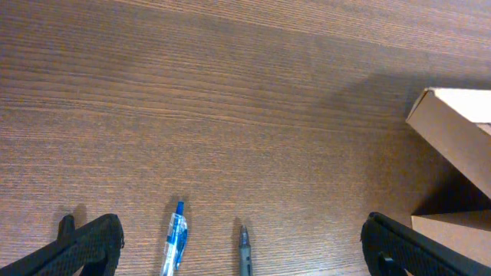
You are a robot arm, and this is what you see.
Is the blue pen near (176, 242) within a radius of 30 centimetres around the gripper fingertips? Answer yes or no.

yes

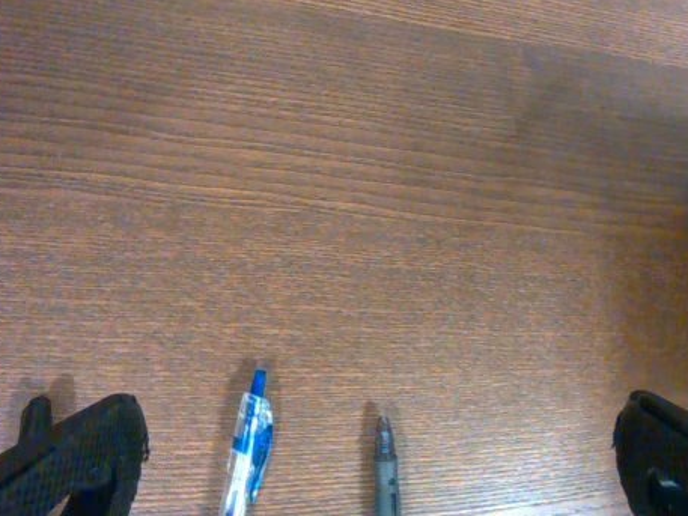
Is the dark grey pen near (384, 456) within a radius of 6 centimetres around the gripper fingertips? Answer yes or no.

no

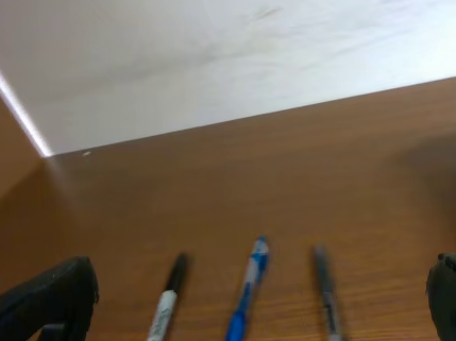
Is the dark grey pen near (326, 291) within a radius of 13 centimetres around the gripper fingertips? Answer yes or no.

no

